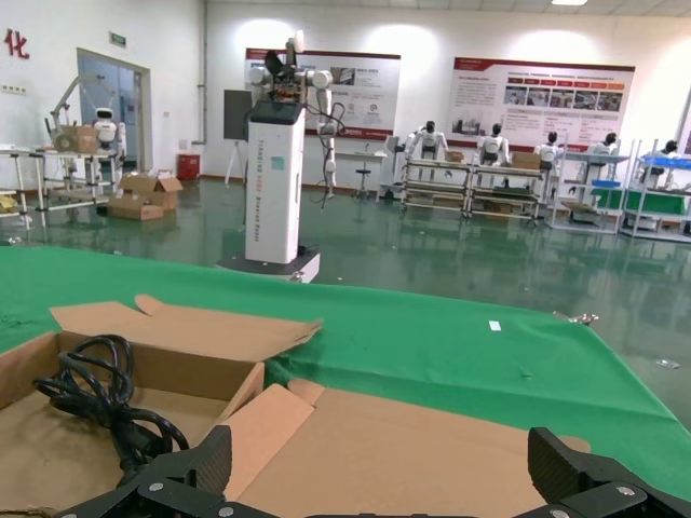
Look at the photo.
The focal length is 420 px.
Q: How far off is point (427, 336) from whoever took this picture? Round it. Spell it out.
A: Sixty-four centimetres.
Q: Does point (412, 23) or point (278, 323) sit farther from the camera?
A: Point (412, 23).
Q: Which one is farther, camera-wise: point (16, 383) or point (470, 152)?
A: Point (470, 152).
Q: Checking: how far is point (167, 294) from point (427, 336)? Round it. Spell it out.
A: Forty-five centimetres.
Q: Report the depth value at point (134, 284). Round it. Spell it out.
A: Seventy-seven centimetres.
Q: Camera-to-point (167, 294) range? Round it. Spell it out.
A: Seventy-four centimetres.
